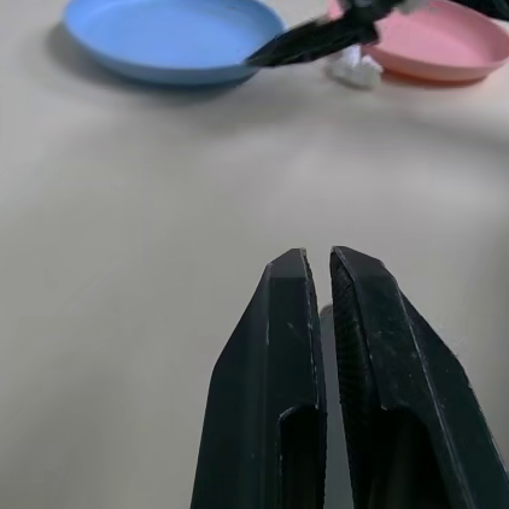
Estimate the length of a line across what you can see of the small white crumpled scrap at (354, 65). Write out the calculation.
Physical size ≈ 3.0 cm
Edges: (347, 84), (361, 52)
Apparent size = √((361 − 347)² + (84 − 52)²) = 35 px
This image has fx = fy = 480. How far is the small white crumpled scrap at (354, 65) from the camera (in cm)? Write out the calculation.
Depth = focal length × physical size ÷ apparent size = 480 × 3.0 ÷ 35 = 41.1 cm
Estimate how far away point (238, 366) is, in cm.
6.7
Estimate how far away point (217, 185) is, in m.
0.302
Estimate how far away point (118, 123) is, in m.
0.337
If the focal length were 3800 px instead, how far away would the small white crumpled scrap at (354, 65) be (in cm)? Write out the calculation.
Depth = focal length × physical size ÷ apparent size = 3800 × 3.0 ÷ 35 = 325.7 cm
